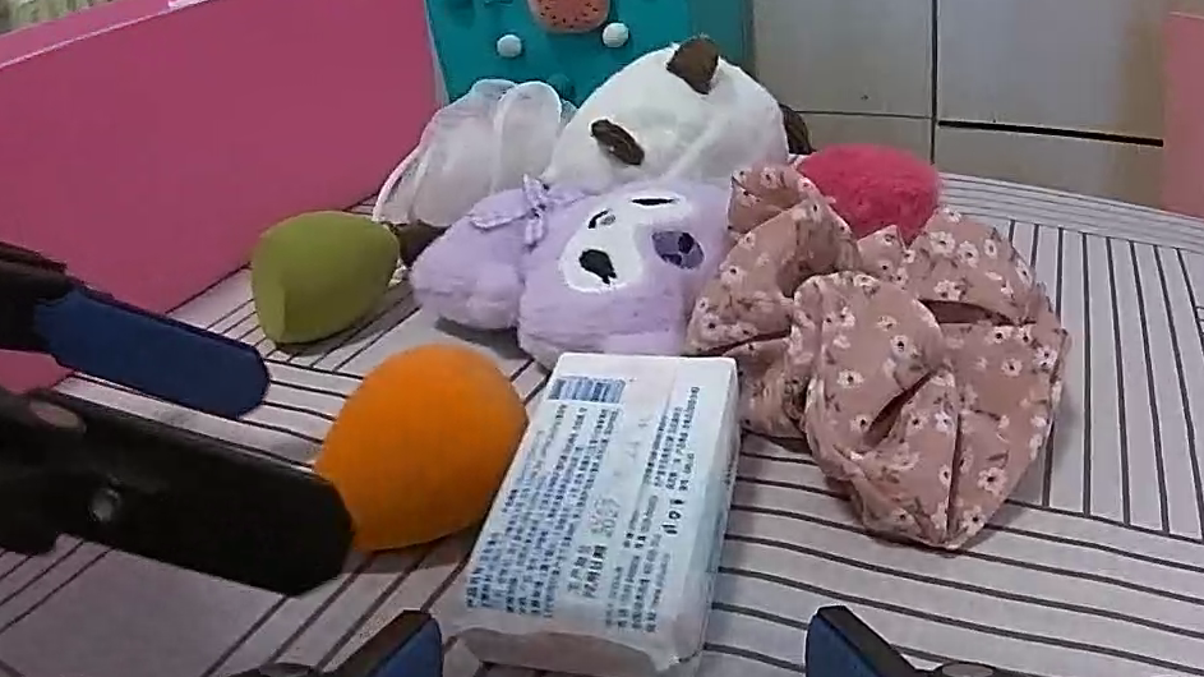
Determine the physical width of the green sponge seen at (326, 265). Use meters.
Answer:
about 0.05 m
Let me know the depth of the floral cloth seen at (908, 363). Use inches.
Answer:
about 8 in
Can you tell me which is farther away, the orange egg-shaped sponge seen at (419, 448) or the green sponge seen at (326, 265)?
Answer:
the green sponge
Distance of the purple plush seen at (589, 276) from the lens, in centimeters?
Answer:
about 26 cm
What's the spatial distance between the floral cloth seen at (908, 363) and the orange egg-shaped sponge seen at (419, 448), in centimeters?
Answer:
about 11 cm
